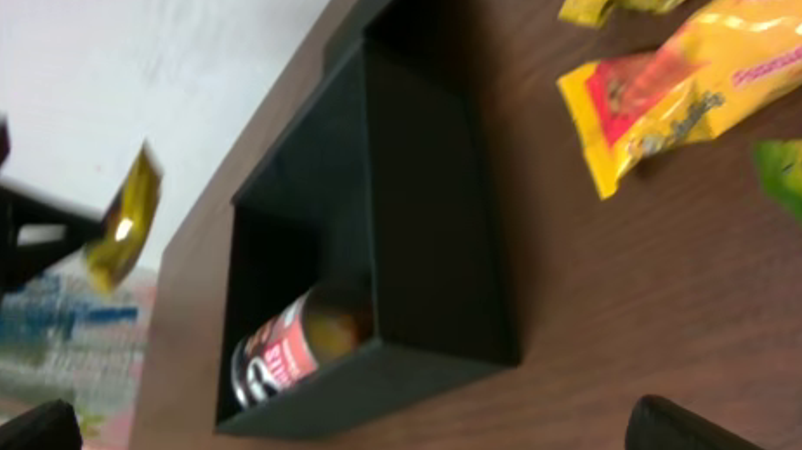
The Euclidean distance from the gripper fingertips to the box @ x=387, y=202 is 17.7 centimeters.
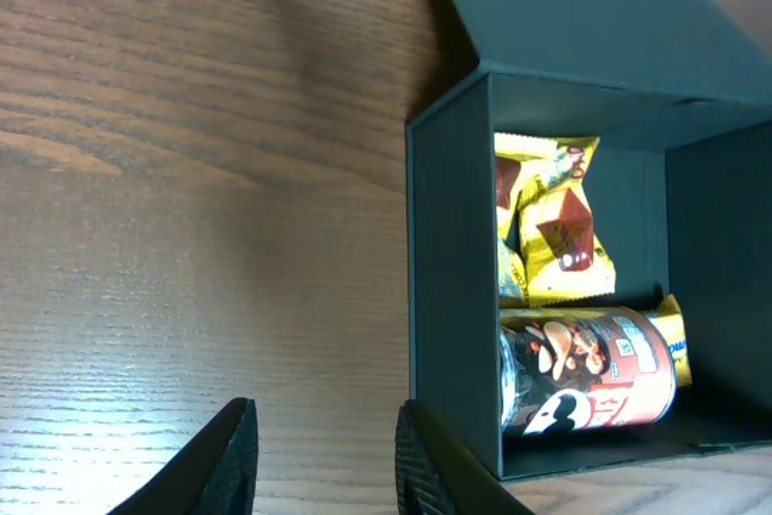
The Euclidean distance from the gripper fingertips to the dark lid @ x=689, y=49 is 30.0 centimeters.
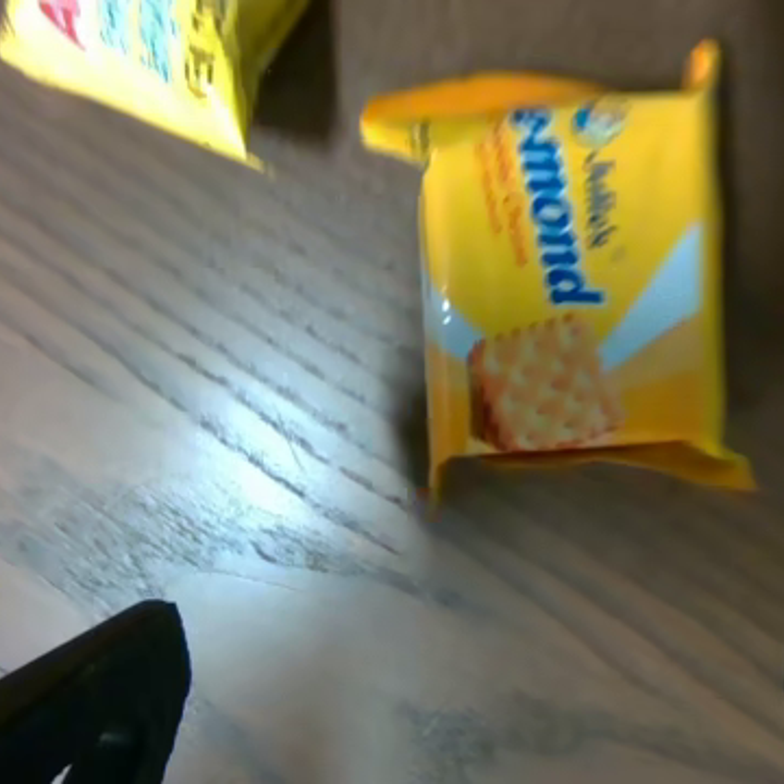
The Euclidean distance from the gripper fingertips to the yellow snack packet @ x=164, y=57 is 10.0 centimeters.
